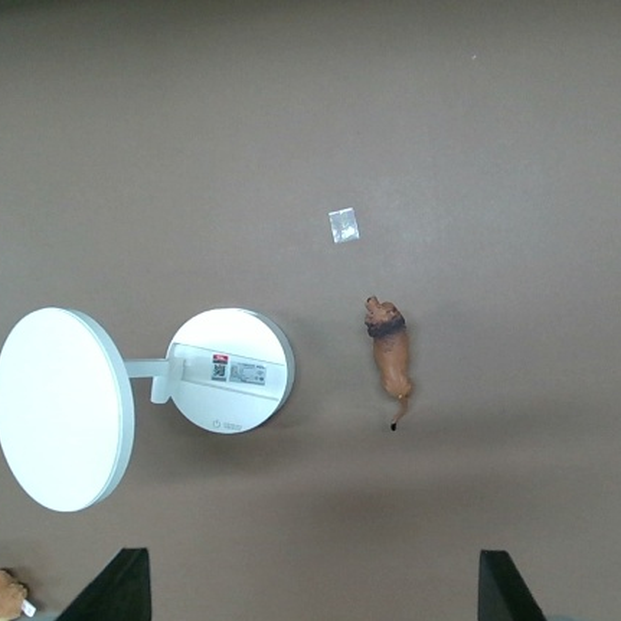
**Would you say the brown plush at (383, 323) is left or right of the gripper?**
right

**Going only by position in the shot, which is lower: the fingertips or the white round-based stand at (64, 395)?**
the fingertips

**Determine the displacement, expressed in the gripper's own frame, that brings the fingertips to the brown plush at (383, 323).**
right 0.036 m, up 0.059 m, forward 0.305 m

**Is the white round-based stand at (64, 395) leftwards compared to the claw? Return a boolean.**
true

